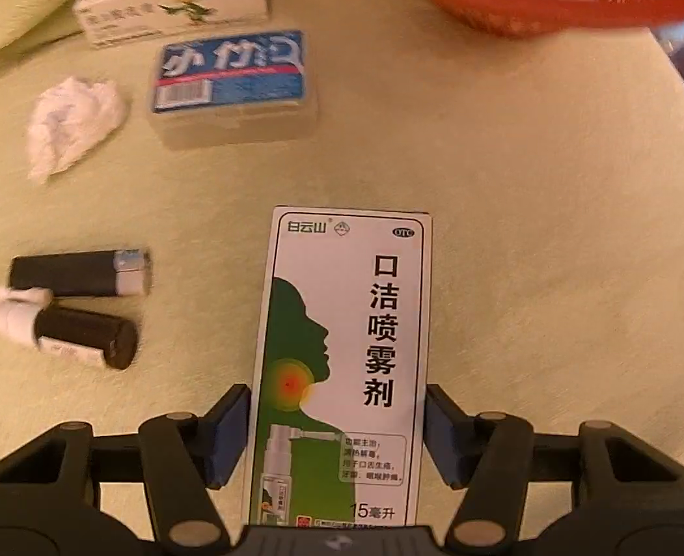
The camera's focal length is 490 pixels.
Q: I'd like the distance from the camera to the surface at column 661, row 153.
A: ~0.244 meters
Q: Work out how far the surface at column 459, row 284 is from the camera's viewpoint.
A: ~0.223 meters
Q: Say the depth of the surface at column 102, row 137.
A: ~0.244 meters
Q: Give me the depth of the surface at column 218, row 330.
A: ~0.216 meters
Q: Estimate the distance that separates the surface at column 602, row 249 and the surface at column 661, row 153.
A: ~0.087 meters
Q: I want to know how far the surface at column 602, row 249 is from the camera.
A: ~0.227 meters
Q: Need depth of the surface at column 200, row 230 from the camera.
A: ~0.231 meters
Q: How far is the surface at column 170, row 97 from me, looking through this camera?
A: ~0.214 meters
